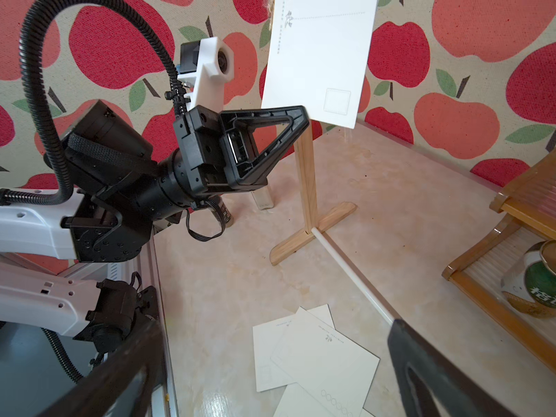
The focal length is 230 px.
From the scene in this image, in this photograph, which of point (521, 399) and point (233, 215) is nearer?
point (521, 399)

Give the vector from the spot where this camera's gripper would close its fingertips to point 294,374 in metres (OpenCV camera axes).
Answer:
(0.028, 0.194, 0.279)

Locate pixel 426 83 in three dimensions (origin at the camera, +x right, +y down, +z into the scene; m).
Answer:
(0.349, -0.275, 0.549)

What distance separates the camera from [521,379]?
31.6 centimetres

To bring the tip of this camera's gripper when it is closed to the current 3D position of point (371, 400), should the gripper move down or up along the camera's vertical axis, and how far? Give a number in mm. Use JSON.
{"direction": "down", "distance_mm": 202}

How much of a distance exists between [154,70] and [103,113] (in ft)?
1.354

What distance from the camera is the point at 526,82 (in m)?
0.404

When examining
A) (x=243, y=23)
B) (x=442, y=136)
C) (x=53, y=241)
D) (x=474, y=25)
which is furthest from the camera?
(x=442, y=136)

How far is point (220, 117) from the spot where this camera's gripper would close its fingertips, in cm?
16.5

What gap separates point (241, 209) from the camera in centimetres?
63.9

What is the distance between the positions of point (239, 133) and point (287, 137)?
0.042 m

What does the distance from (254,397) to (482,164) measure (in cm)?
63.4

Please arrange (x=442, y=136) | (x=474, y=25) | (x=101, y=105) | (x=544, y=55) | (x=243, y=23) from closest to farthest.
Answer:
(x=101, y=105), (x=544, y=55), (x=474, y=25), (x=243, y=23), (x=442, y=136)

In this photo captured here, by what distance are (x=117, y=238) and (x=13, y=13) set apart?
0.468 m

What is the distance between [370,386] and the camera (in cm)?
34.6

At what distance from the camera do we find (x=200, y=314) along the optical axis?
477 mm

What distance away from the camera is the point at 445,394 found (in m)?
0.066

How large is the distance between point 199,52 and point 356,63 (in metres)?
0.140

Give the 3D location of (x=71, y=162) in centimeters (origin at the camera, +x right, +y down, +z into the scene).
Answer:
(-15.9, -3.3, 17.4)

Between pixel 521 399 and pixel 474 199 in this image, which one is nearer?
pixel 521 399

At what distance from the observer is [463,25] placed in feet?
1.440

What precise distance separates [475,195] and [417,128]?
223mm

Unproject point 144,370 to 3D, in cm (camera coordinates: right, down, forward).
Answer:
(-5.0, 5.6, 8.7)

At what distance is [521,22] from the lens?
14.78 inches

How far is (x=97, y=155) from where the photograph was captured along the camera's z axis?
176 millimetres

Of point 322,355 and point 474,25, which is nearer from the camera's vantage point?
point 322,355

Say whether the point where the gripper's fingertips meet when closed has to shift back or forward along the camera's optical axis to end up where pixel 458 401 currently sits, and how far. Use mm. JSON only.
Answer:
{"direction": "back", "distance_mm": 34}
